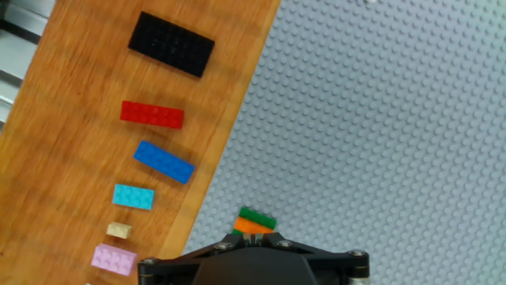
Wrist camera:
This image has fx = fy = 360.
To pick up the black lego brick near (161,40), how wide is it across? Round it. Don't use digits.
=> Three centimetres.
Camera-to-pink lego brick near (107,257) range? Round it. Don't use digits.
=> Twenty-nine centimetres.
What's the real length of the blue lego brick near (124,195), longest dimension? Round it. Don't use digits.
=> Three centimetres.
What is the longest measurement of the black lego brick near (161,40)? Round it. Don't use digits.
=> Six centimetres.
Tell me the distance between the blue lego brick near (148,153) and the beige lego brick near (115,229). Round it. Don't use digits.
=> Seven centimetres.
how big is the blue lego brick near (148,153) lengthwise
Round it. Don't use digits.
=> Five centimetres.
